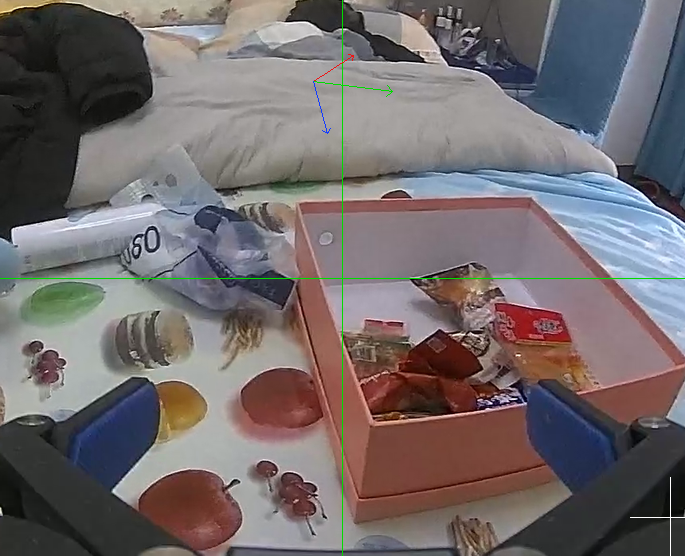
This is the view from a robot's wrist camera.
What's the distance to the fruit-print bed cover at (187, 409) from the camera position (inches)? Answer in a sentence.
The distance from the camera to the fruit-print bed cover at (187, 409) is 21.6 inches.
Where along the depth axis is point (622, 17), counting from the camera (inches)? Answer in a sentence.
Measured from the camera, point (622, 17) is 63.1 inches away.
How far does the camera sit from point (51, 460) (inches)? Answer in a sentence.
Point (51, 460) sits 3.1 inches from the camera.
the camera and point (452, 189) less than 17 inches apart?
no
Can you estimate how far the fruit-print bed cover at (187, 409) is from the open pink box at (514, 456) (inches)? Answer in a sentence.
distance from the open pink box at (514, 456) to the fruit-print bed cover at (187, 409) is roughly 11.9 inches
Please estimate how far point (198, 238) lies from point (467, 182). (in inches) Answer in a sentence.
In the real scene, point (198, 238) and point (467, 182) are separated by 20.8 inches, point to point.
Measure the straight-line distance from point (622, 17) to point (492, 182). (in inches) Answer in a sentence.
The 3D distance between point (622, 17) and point (492, 182) comes to 42.5 inches.
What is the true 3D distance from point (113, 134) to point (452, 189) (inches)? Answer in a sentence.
distance from point (113, 134) to point (452, 189) is roughly 21.7 inches
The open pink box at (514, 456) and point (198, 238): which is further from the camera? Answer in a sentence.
Comparing how far the open pink box at (514, 456) and point (198, 238) are from the camera, the farther is point (198, 238).
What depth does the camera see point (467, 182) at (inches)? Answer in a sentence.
From the viewpoint of this photo, point (467, 182) is 39.3 inches away.
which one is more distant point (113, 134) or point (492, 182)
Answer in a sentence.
Of the pair point (113, 134) and point (492, 182), the one farther out is point (492, 182).
